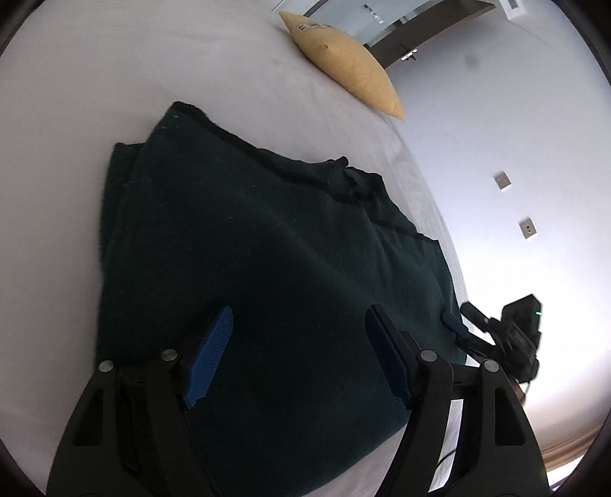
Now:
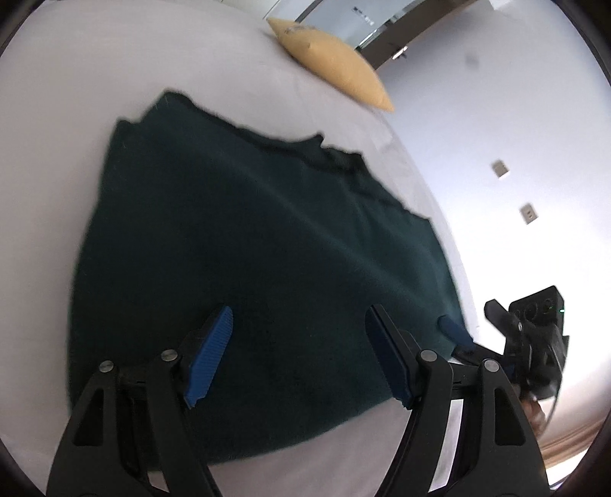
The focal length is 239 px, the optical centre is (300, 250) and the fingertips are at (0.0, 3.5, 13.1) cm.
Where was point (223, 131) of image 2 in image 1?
[238, 154]
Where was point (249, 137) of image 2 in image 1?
[268, 161]
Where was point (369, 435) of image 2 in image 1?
[375, 459]
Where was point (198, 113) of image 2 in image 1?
[210, 132]
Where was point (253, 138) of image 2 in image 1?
[273, 163]
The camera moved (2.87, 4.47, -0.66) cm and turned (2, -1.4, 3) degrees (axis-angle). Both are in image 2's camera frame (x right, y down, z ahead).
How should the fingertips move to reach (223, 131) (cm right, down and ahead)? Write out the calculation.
Match in image 1: (238, 154)
Lens distortion: too large to triangulate
Depth by eye ≈ 21.4 cm
Right of the camera ≈ -7.9 cm
Down from the camera ≈ -12.2 cm
From the fingertips = (right, down, depth) − fingertips = (-7.9, -12.2, 21.4) − (0.0, 3.5, 13.1) = (-7.9, -15.7, 8.3) cm
Is that point where the fingertips would close? no
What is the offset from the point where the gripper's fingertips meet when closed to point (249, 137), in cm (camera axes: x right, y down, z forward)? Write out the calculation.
Match in image 1: (268, 161)
Lens distortion: too large to triangulate
Depth by eye ≈ 23.5 cm
Right of the camera ≈ -5.5 cm
Down from the camera ≈ -12.3 cm
From the fingertips = (right, down, depth) − fingertips = (-5.5, -12.3, 23.5) − (0.0, 3.5, 13.1) = (-5.5, -15.8, 10.4) cm
Is that point where the fingertips would close? no
